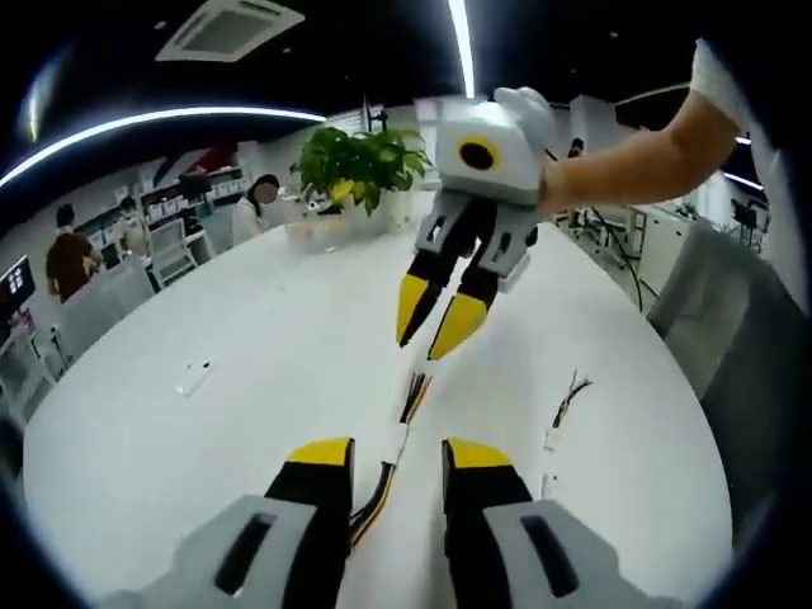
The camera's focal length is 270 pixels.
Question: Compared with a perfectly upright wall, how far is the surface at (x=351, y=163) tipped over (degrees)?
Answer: 17

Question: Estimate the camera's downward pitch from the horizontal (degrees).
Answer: 29

